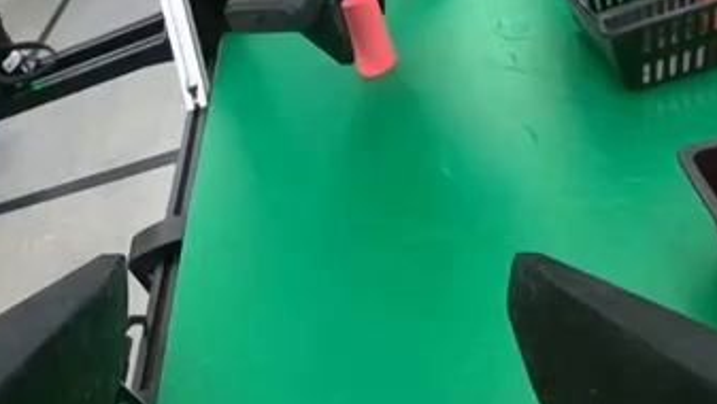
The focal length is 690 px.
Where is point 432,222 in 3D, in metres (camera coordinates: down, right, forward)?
(0.010, 0.038, 0.380)

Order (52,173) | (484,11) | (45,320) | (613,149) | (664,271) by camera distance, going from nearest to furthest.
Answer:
1. (45,320)
2. (664,271)
3. (613,149)
4. (484,11)
5. (52,173)

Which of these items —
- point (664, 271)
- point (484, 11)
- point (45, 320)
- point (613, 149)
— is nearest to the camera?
point (45, 320)

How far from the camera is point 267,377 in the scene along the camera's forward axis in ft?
1.10

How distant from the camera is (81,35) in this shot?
2.72 metres

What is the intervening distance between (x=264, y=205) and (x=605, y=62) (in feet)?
0.72

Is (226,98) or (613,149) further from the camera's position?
(226,98)

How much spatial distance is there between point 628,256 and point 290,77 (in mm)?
287

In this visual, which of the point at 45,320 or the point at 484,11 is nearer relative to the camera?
the point at 45,320

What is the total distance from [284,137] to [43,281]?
1.50 m

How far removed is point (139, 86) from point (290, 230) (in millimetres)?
2106

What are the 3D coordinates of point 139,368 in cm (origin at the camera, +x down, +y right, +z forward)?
(9.0, -11.8, 36.3)

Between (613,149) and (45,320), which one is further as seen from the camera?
(613,149)

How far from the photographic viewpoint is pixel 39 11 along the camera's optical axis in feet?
9.91

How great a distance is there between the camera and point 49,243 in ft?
6.05

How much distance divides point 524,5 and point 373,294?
256 mm

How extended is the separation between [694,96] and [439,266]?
0.540 feet

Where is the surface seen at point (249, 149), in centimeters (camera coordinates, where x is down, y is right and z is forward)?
(-3.6, -7.6, 47.4)

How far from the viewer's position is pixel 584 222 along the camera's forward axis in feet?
1.16

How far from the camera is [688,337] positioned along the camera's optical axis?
0.08 meters

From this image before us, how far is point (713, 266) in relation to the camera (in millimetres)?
317

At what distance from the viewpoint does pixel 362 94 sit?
18.99 inches

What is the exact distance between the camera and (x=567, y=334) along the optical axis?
0.10 meters
